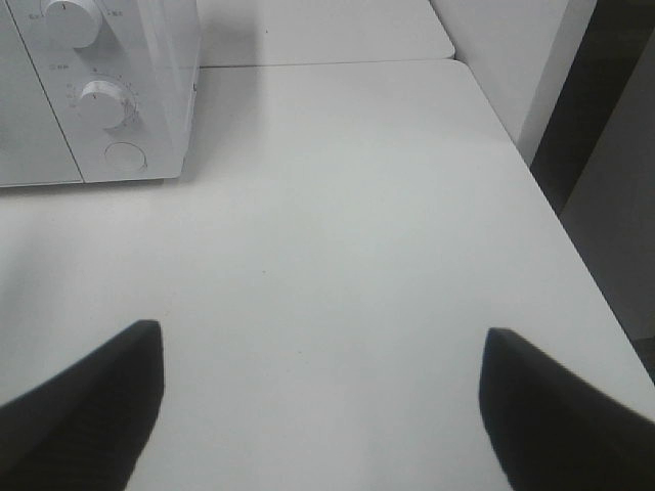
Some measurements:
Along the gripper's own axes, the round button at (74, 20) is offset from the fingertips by 177mm left, 78mm up and 304mm forward.
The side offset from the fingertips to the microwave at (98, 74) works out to 180mm left.
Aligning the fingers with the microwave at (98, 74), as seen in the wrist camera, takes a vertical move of 39mm up.
